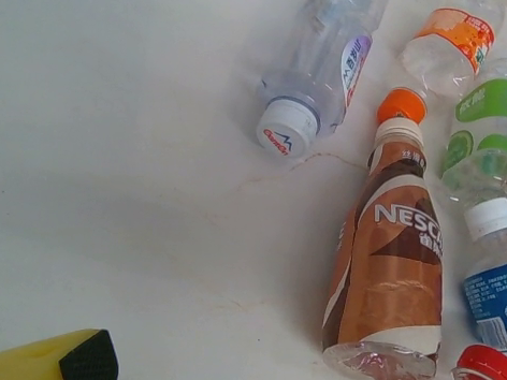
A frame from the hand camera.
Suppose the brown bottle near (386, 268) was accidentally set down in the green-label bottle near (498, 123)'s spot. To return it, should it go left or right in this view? left
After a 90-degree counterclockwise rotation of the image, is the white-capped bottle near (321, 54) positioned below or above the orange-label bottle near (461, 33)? below
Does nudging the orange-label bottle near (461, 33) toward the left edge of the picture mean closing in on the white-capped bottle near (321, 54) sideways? yes
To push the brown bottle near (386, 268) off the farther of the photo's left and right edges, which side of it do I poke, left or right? right
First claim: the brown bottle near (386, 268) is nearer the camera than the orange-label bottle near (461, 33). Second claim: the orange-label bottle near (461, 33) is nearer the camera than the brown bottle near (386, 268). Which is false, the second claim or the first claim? the second claim
